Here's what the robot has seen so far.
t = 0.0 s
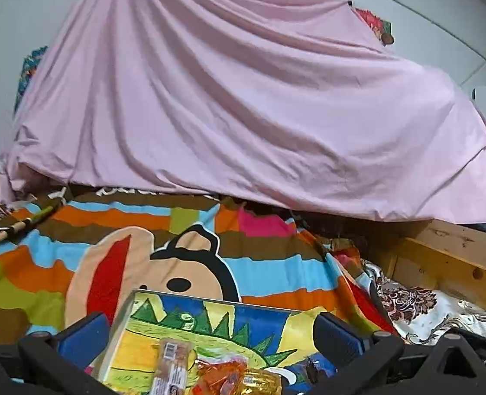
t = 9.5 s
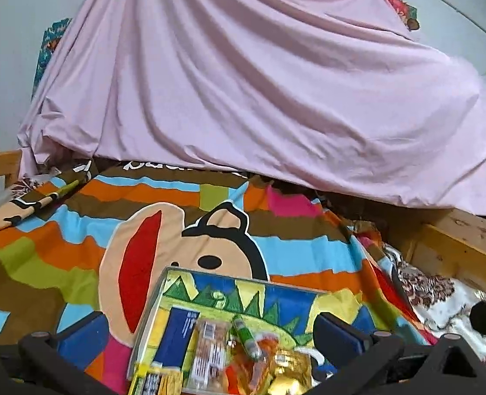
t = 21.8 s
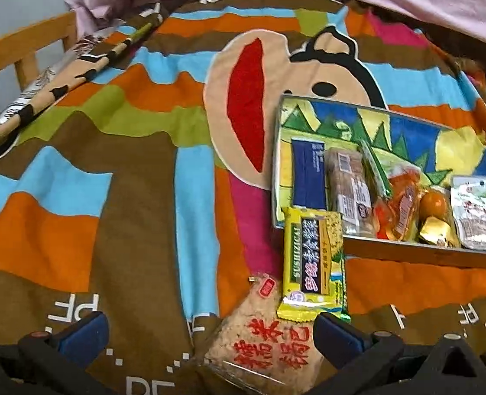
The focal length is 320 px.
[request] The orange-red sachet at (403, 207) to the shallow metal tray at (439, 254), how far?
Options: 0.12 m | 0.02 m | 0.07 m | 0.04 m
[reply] 0.07 m
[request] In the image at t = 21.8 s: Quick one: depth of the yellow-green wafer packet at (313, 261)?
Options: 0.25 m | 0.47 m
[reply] 0.25 m
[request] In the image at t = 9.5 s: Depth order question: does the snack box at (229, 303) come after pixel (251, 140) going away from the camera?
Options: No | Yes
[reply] No
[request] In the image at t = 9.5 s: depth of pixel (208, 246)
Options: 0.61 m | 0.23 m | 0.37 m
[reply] 0.61 m
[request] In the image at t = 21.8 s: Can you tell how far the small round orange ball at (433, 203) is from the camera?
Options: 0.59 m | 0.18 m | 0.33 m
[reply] 0.33 m
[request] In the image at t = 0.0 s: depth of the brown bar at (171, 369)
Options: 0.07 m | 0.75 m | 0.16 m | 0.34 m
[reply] 0.34 m
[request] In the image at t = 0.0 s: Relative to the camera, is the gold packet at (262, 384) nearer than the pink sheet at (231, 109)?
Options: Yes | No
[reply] Yes
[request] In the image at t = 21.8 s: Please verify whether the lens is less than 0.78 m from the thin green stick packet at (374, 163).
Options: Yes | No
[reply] Yes
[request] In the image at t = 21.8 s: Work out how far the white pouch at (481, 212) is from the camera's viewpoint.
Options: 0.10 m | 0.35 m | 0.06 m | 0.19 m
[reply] 0.35 m
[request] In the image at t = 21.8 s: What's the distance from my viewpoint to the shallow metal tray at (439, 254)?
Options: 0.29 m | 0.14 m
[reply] 0.29 m
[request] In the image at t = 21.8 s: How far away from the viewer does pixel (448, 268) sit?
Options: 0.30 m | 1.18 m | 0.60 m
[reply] 0.30 m
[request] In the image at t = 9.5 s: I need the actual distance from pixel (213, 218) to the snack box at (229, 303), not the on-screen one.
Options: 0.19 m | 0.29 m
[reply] 0.19 m
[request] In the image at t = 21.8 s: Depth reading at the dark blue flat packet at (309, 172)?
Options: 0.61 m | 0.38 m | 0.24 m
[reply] 0.38 m
